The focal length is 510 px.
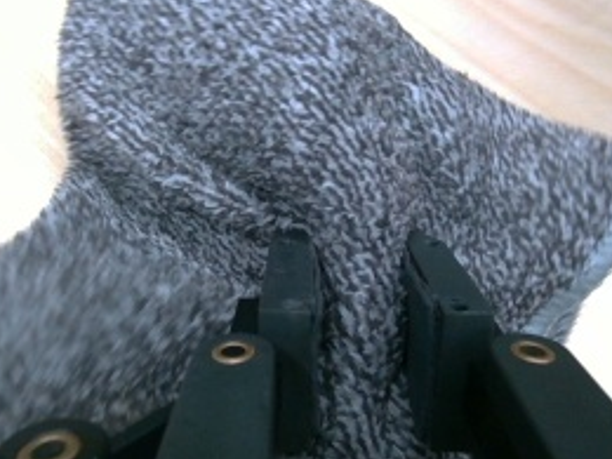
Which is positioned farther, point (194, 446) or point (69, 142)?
point (69, 142)

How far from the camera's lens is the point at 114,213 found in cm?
11.1

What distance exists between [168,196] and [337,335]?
0.045 metres

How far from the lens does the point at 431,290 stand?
8.0 centimetres

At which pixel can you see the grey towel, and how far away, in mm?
(283, 177), 100 mm

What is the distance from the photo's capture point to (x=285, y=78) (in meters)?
0.109

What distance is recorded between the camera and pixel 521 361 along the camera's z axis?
0.066 metres

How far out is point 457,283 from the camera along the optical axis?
82mm

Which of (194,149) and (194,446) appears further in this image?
(194,149)

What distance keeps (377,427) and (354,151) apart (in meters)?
0.051

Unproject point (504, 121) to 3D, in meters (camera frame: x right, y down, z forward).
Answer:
(0.048, -0.026, 0.123)

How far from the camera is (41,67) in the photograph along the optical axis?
149mm

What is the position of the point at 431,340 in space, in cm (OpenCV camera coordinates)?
(1.9, 1.7, 7.6)

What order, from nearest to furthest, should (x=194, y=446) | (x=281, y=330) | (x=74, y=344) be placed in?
(x=194, y=446), (x=281, y=330), (x=74, y=344)

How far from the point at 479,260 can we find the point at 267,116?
0.052m

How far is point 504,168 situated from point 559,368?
0.195ft

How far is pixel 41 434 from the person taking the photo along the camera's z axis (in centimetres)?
5.8

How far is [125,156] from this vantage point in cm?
10.8
